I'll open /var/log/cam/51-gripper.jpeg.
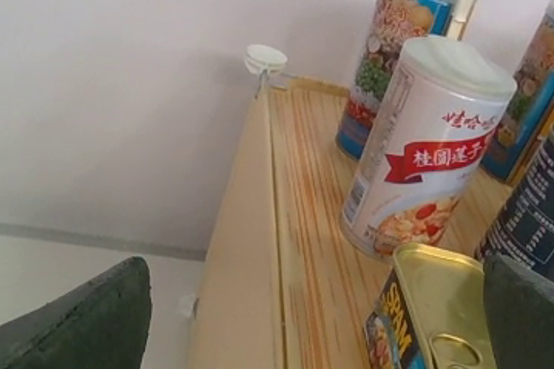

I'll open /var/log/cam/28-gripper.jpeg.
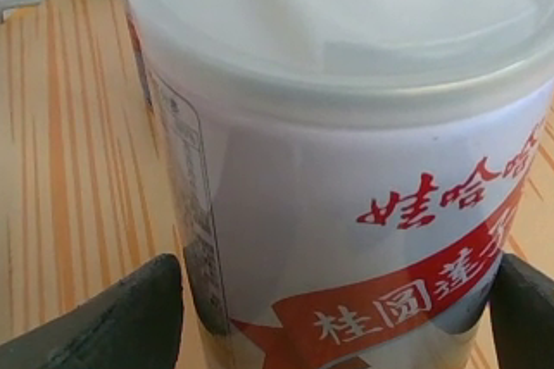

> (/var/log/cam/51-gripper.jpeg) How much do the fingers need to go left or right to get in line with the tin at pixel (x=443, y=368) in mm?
right 47
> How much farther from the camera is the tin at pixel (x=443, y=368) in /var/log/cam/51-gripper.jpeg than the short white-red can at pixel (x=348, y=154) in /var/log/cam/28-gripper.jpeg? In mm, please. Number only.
144
